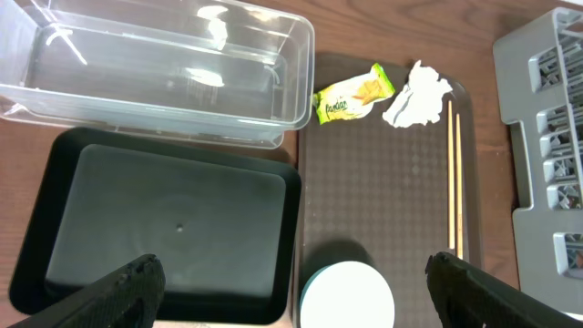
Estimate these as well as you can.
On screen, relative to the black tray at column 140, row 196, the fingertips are lower.
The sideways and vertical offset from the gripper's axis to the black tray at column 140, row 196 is 18.1 cm to the left and 11.5 cm down.
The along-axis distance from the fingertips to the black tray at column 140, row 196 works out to 22.4 cm.
